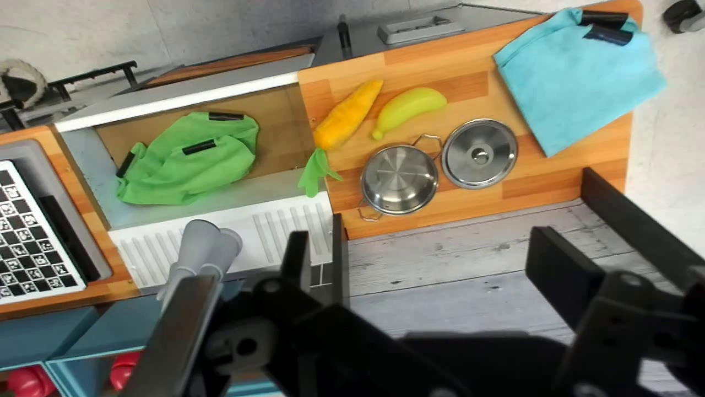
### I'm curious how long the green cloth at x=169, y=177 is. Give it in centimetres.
About 23.4cm.

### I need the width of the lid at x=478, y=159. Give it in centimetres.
About 9.3cm.

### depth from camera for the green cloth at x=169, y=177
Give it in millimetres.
About 599mm.

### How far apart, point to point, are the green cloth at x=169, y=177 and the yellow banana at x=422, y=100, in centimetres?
About 38.4cm.

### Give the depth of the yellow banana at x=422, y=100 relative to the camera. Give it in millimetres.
About 465mm.

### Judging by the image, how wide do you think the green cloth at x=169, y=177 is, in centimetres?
About 11.0cm.

